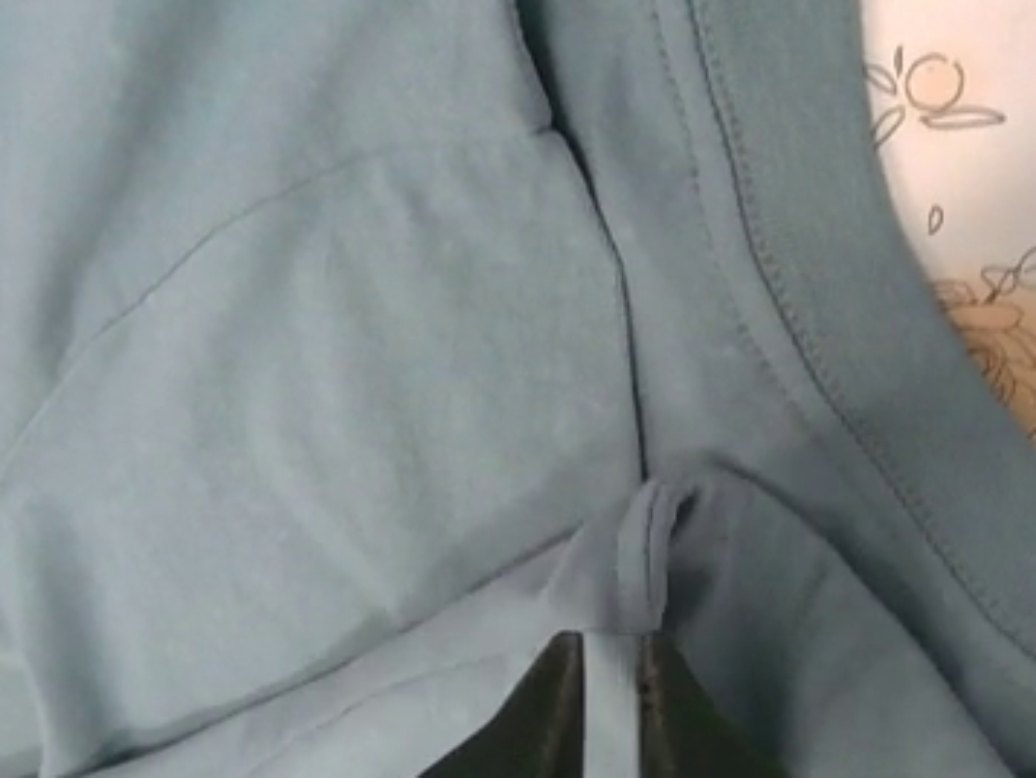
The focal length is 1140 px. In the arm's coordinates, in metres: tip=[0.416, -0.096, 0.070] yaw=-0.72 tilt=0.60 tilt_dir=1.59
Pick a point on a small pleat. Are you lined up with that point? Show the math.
Small pleat: at (642, 561)
Where the gripper would land if lowered straight down: (721, 525)
Offset right in the picture ≈ -0.009 m
Offset up in the picture ≈ -0.004 m
Picture right, in the arm's axes = (cos(yaw), sin(yaw)) = (cos(-0.72), sin(-0.72)) = (0.752, -0.659)
Picture up, in the arm's axes = (-sin(yaw), cos(yaw)) = (0.659, 0.752)
Move = offset right · picture right + offset up · picture up = -0.009 · (0.752, -0.659) + (-0.004) · (0.659, 0.752) = (-0.009, 0.003) m
Target = tip + move = (0.416, -0.096) + (-0.009, 0.003) = (0.407, -0.093) m
Distance to move = √((-0.009)² + 0.003²) = 0.009 m
Lined up (within 0.02 m)? 0.009 < 0.02, so yes
